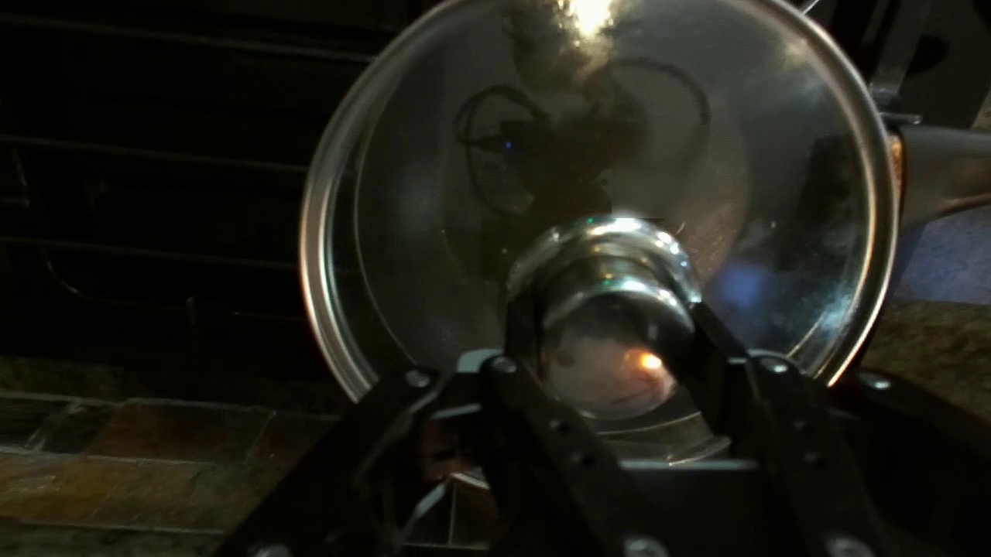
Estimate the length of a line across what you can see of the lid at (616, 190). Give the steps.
Real size ≈ 17.7 cm
Opposite edges: (306, 203), (889, 179)
Size in the image = √((889 - 306)² + (203 - 179)²) = 583 px
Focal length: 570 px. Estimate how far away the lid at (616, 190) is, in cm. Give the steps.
Depth = focal length · real size / size in the image = 570 · 17.7 / 583 = 17.3 cm
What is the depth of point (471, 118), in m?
0.177
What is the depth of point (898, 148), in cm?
21.3
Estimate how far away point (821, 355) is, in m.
0.195
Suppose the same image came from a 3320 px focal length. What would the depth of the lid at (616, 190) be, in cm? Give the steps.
Depth = focal length · real size / size in the image = 3320 · 17.7 / 583 = 100.8 cm
